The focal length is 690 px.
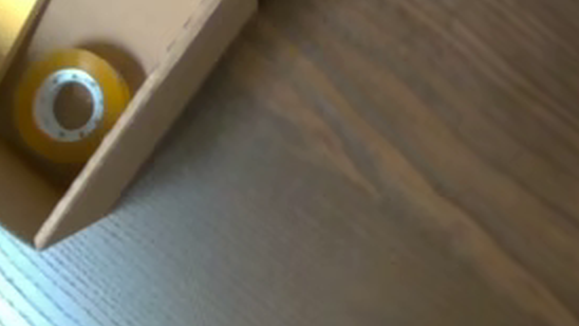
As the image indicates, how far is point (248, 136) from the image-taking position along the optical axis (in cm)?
34.4

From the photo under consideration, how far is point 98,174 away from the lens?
0.254 metres

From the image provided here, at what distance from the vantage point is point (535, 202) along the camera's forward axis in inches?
13.71

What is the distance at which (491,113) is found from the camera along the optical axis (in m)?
0.346

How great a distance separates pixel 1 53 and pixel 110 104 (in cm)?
6.3

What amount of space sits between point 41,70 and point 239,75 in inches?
3.86

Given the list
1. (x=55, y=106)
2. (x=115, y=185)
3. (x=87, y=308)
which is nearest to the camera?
(x=115, y=185)

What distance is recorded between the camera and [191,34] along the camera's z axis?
0.242 m

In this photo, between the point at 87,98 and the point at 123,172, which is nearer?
the point at 123,172

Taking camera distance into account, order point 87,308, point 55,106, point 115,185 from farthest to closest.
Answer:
1. point 87,308
2. point 55,106
3. point 115,185

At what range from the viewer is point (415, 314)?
0.350 metres

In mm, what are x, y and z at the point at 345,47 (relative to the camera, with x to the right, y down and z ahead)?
(26, -56, 343)

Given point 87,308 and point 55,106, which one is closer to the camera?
point 55,106

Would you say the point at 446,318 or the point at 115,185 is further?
the point at 446,318

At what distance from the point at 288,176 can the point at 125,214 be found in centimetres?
8.5

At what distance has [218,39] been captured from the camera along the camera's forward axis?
295 mm

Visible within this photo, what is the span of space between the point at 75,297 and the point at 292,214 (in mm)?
121

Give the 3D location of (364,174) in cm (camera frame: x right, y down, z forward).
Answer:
(3.5, 0.6, 34.6)

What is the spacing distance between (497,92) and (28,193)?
22.5 cm

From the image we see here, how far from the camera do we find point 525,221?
34.9 cm

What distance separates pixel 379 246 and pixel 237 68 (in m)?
0.112

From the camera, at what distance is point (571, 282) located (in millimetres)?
351

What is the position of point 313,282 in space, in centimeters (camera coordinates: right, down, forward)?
(1.1, 6.0, 34.9)
